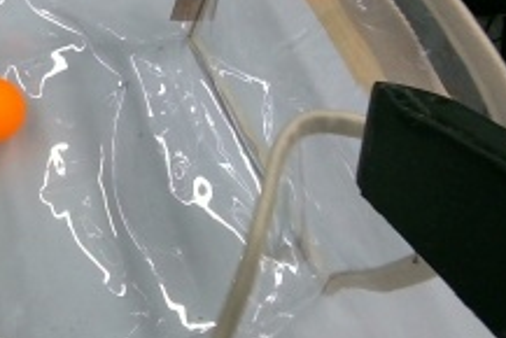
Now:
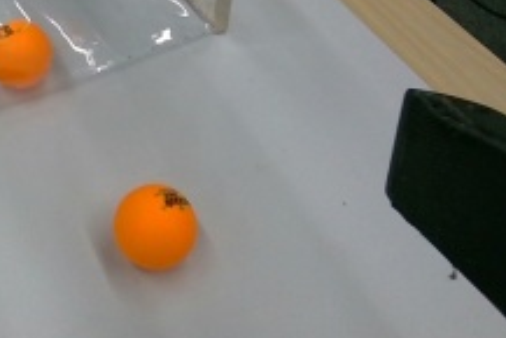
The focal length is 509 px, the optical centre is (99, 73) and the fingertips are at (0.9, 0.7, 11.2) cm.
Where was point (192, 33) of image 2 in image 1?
[297, 292]
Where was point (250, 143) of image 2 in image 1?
out of view
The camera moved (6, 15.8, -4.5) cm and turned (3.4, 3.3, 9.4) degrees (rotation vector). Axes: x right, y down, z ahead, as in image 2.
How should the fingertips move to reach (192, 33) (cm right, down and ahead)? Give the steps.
Match in image 1: (297, 292)
Lens distortion: small
Corrected for the turn = (297, 292) rotated by (-3.4, -3.3, -9.4) degrees = (304, 290)
Shift in y = 290 - 33 = 257 px
Pixels from centre = 290 - 73 = 217 px
Depth = (focal length * move down - pixels from centre * move ahead) / shift = (509 * 15.8 - 217 * (-4.5)) / 257 = (8042.2 - (-976.5)) / 257 = 9018.7 / 257 = 35.1 cm
Right of the camera = (x - centre x) * depth / focal length = (192 - 99) * 35.1 / 509 = 6.4 cm
Down from the camera = (y - centre y) * depth / focal length = (33 - 73) * 35.1 / 509 = -2.8 cm
Offset = (right, down, depth) - fingertips = (6.4, -2.8, 35.1) - (0.9, 0.7, 11.2) = (5.5, -3.5, 23.9) cm
Between the fingers? no
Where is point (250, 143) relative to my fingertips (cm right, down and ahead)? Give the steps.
Match in image 1: out of view, so can't triangulate
Depth ≈ 29.8 cm
Right of the camera = (x - centre x) * depth / focal length = (250 - 99) * 29.8 / 509 = 8.8 cm
Down from the camera = (y - centre y) * depth / focal length = (143 - 73) * 29.8 / 509 = 4.1 cm
Offset = (right, down, depth) - fingertips = (8.8, 4.1, 29.8) - (0.9, 0.7, 11.2) = (7.9, 3.4, 18.6) cm
Between the fingers? no
